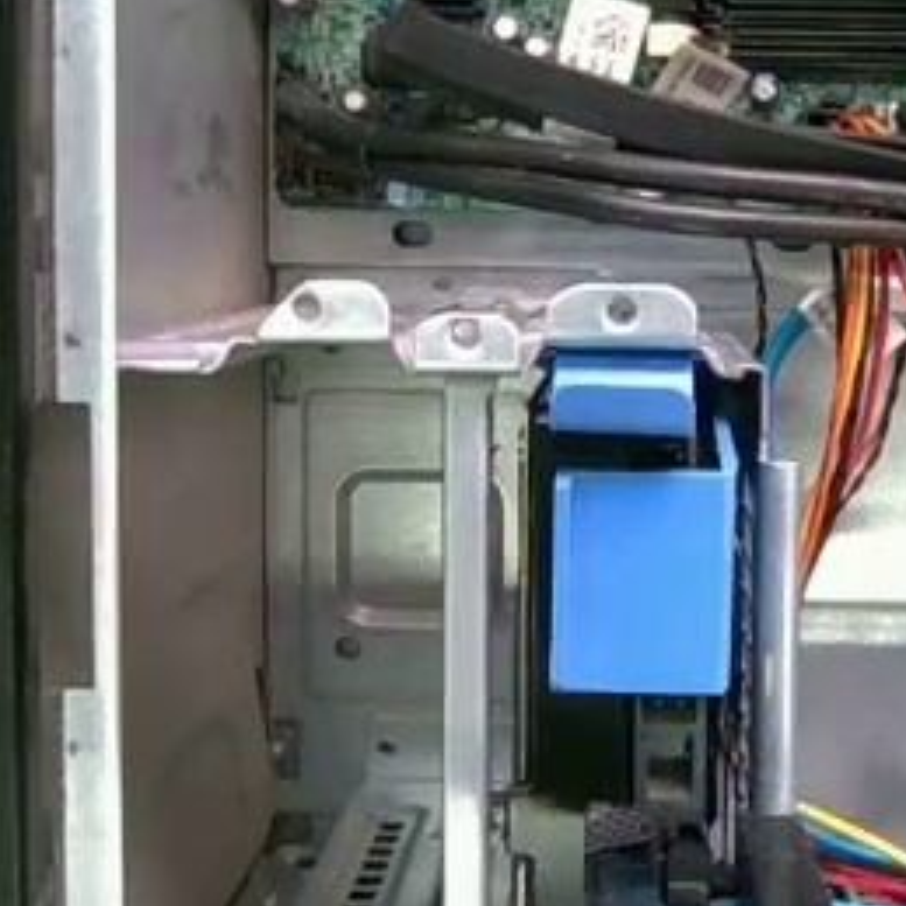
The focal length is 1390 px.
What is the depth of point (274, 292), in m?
0.310
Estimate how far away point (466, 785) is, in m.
0.166
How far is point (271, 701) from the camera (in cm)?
31.6
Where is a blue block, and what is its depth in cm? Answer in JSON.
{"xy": [638, 540], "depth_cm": 16.0}
